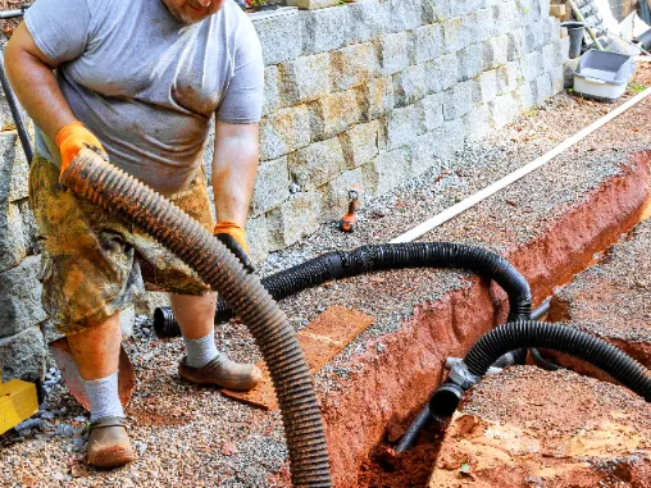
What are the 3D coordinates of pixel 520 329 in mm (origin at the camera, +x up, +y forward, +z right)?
(-412, 4213, 946)

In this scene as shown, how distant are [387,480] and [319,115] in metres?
2.40

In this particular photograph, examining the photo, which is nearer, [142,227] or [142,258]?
[142,227]

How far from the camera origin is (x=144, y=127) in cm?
303

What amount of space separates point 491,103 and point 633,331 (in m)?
3.42

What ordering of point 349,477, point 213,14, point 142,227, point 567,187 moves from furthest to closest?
point 567,187 → point 349,477 → point 213,14 → point 142,227

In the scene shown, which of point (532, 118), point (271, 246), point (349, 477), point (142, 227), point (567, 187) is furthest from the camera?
point (532, 118)

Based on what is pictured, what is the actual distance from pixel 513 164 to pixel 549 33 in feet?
7.62

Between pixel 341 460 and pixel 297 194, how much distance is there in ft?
6.48

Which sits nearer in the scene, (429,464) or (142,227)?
(142,227)

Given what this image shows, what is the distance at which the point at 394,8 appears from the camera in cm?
599

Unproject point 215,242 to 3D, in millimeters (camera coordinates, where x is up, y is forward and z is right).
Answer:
(5, 2479, -318)

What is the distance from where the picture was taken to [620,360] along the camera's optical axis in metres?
4.09

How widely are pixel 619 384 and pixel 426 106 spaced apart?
3.01 metres

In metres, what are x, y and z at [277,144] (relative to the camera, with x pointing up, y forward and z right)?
(0.59, 4.99, -0.28)

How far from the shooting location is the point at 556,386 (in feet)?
13.1

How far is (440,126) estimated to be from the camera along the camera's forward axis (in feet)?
22.2

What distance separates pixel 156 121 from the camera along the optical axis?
9.94ft

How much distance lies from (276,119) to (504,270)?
1564mm

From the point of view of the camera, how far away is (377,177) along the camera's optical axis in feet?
19.8

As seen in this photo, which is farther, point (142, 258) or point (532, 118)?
point (532, 118)

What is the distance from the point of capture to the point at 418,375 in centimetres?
442

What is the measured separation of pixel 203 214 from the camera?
131 inches
